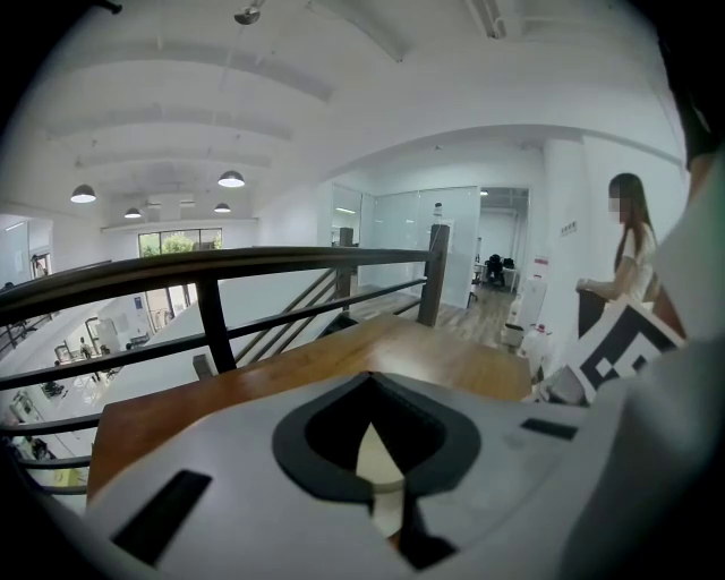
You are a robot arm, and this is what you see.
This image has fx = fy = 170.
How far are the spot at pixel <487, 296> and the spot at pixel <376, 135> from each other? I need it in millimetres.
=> about 4439 millimetres
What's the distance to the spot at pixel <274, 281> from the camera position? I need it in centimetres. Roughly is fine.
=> about 182 centimetres
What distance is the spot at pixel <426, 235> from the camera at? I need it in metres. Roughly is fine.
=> about 3.43 metres
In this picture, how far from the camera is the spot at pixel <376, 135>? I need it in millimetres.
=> about 1669 millimetres
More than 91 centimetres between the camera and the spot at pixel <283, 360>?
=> no
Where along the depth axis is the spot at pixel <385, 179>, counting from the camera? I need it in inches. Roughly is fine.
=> about 142 inches
